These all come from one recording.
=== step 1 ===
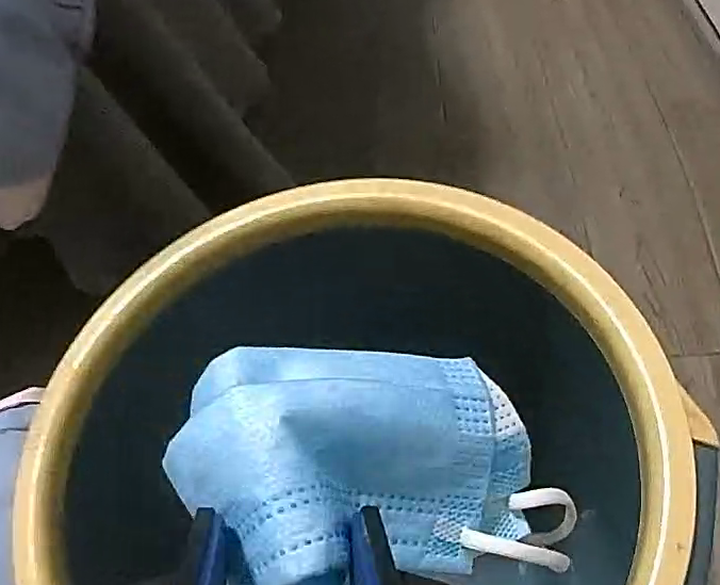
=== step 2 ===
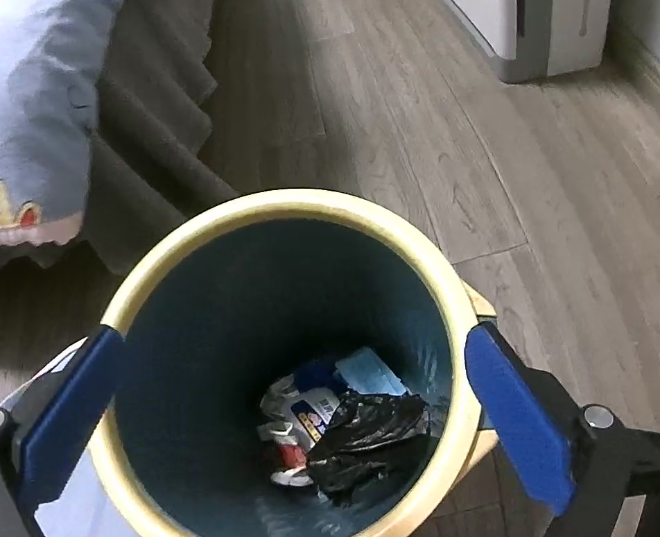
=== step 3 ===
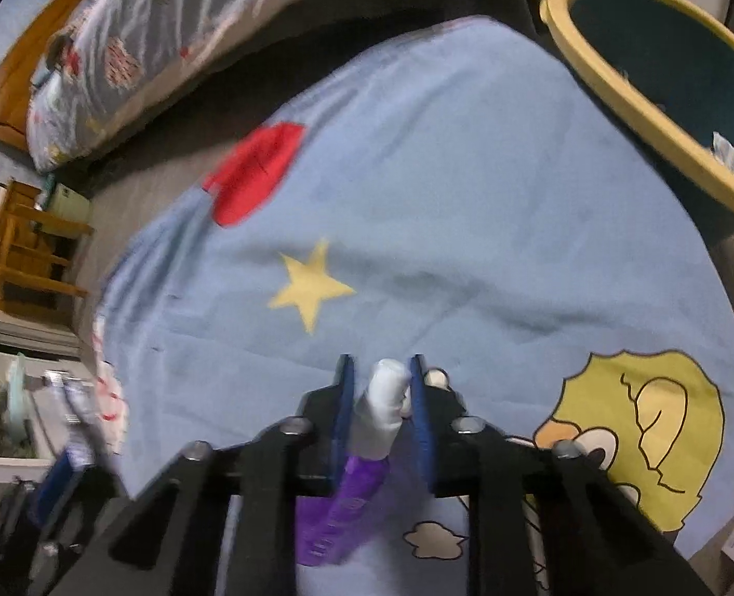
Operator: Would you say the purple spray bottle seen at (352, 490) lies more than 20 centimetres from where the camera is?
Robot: No.
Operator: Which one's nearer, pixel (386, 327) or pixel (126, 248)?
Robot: Pixel (386, 327).
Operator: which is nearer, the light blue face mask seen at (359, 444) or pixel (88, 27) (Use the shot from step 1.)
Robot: The light blue face mask seen at (359, 444).
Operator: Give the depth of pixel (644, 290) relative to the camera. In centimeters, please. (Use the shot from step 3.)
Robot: Approximately 10.9 centimetres.
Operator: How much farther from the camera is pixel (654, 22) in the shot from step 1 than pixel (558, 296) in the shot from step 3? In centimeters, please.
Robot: 61.1 centimetres.
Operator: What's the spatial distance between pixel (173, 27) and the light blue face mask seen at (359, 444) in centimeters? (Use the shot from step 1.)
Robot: Approximately 40.6 centimetres.
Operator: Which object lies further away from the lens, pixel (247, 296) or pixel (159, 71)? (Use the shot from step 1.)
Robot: Pixel (159, 71).
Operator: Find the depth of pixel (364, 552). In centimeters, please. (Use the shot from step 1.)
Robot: Approximately 9.7 centimetres.
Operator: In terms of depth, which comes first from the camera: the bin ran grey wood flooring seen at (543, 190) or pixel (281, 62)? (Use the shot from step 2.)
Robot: The bin ran grey wood flooring seen at (543, 190).
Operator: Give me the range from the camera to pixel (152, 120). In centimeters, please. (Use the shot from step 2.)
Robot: Approximately 40.5 centimetres.
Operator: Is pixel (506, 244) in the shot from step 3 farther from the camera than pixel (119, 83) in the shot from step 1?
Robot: No.
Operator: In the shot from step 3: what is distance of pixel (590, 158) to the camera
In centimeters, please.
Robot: Approximately 12.7 centimetres.
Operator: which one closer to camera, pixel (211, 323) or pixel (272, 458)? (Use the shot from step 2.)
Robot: Pixel (211, 323).
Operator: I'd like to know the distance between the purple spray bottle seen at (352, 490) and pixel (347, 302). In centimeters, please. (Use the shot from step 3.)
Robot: Approximately 9.6 centimetres.
